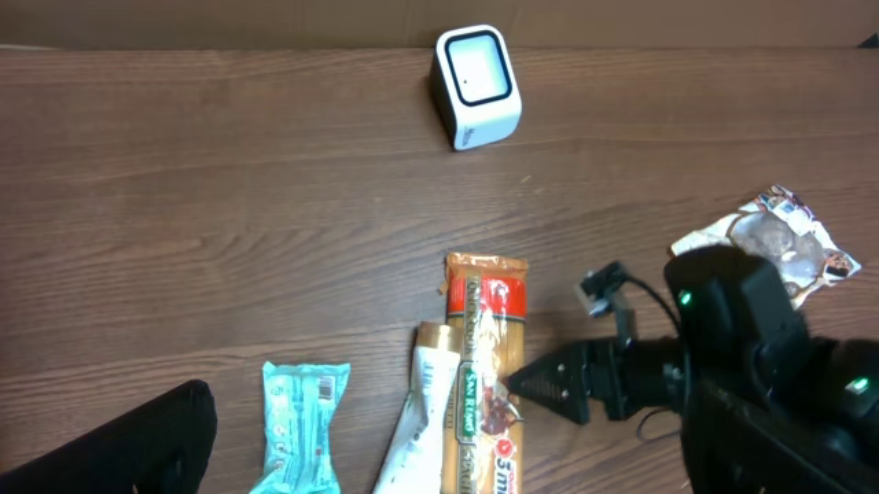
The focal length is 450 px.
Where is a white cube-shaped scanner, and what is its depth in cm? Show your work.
Location: (474, 88)
Edge pixels: (457, 29), (489, 142)
Size in the image = sqrt((489 - 457)**2 + (142 - 29)**2) = 117 px
Physical size ~ 14.0 cm
Distance = focal length * physical size / size in the image = 450 * 14.0 / 117 = 53.8 cm
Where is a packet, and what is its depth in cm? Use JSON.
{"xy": [773, 227], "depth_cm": 59.9}
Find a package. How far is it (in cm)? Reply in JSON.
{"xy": [486, 276], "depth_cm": 50.8}
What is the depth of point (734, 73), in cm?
71.6
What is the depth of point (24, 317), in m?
0.439
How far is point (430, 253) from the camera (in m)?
0.532
